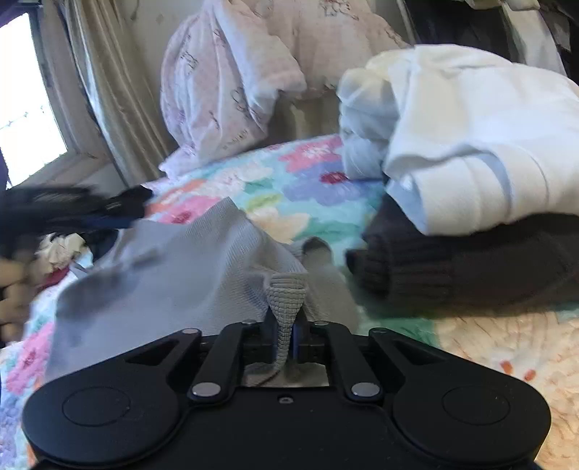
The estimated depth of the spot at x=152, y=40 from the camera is 105 centimeters.
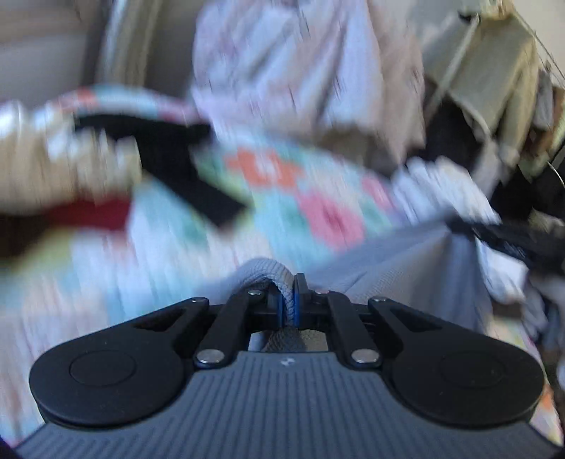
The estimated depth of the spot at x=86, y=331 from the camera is 18 centimeters.
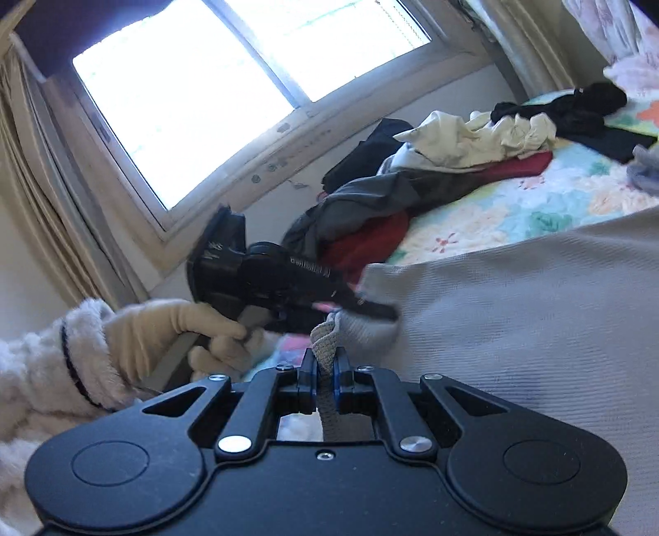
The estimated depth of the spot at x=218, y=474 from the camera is 5 centimeters.
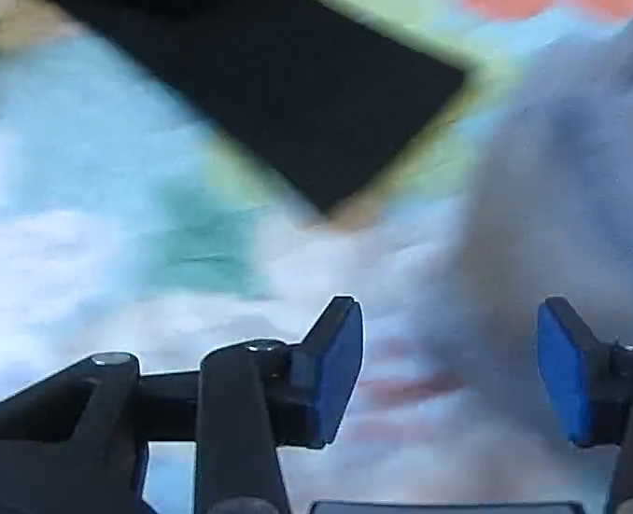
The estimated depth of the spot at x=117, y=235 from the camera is 21 centimeters.
